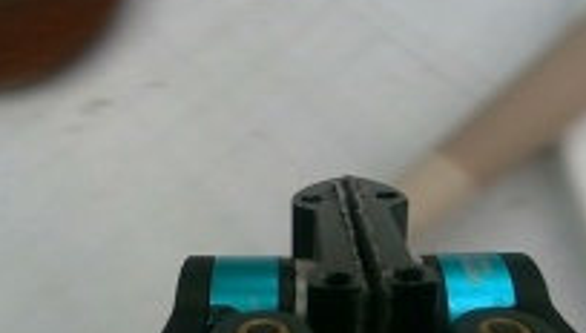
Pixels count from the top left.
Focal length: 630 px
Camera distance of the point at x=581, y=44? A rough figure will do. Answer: 15 cm
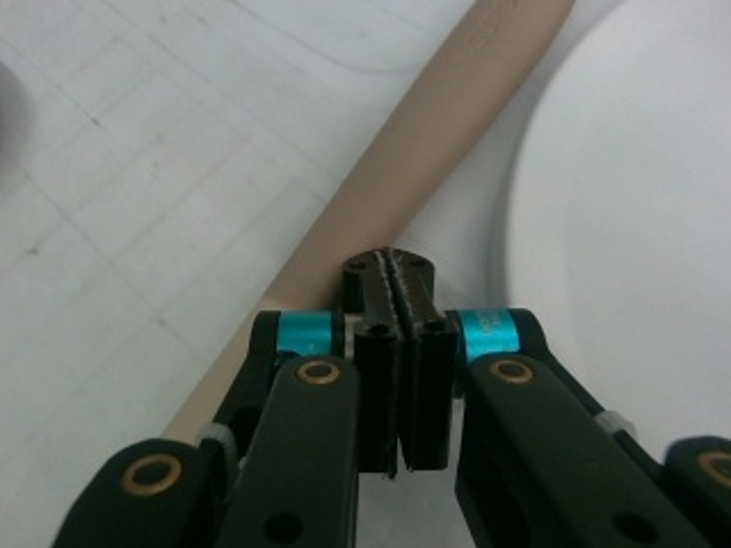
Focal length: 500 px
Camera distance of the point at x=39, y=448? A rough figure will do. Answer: 11 cm
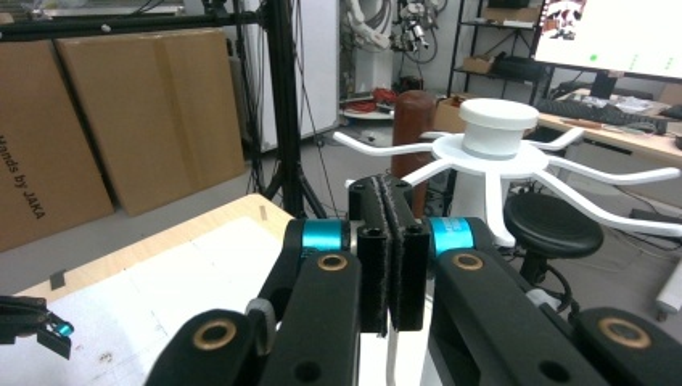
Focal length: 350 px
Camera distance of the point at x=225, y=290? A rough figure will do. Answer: 61 cm
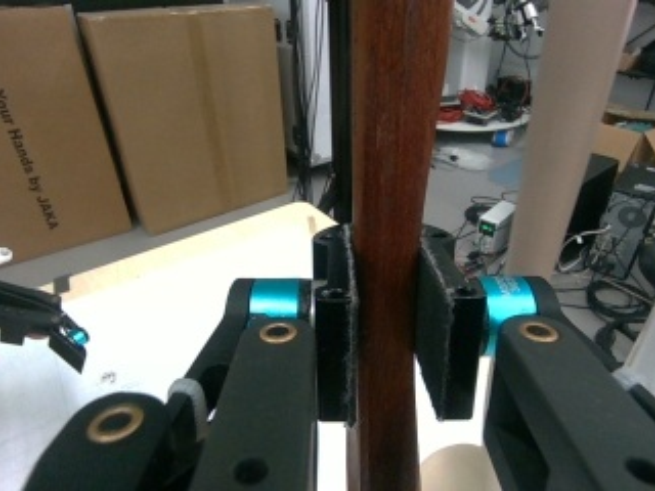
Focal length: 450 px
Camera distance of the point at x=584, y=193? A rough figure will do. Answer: 156 cm
